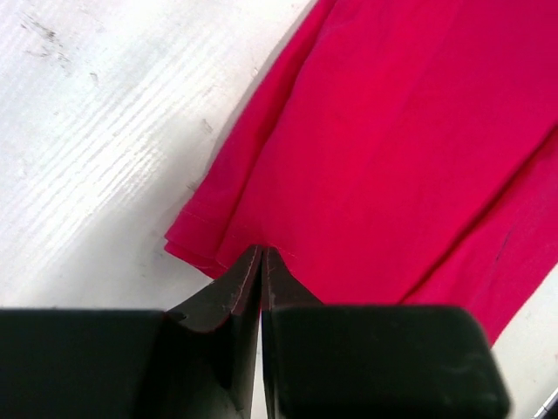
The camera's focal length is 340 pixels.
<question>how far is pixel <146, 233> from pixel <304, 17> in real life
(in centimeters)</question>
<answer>12.8 centimetres</answer>
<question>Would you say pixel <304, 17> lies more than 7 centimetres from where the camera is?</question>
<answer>yes</answer>
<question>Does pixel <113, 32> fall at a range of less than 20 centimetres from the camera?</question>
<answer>yes</answer>
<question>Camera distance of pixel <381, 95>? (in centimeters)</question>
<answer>17.2 centimetres</answer>
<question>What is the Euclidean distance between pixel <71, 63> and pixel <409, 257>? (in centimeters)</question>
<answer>19.8 centimetres</answer>
